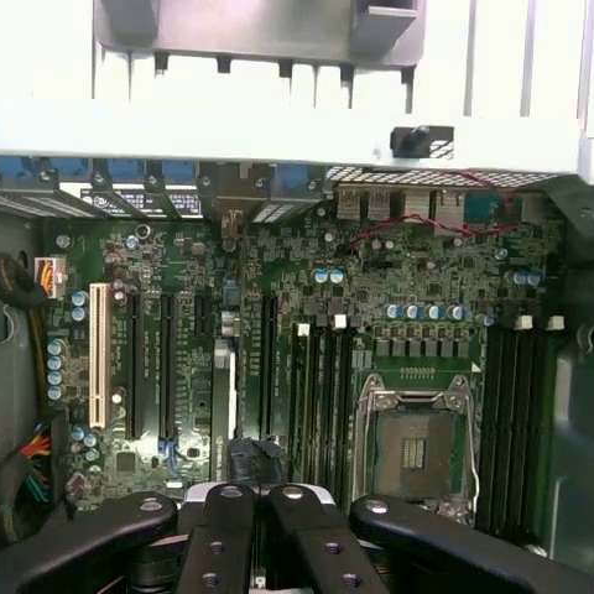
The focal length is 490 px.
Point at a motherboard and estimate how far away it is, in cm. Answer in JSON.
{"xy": [323, 333], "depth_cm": 29.5}
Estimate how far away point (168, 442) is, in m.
0.302
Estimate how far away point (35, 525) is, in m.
0.253
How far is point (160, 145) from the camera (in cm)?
14.5
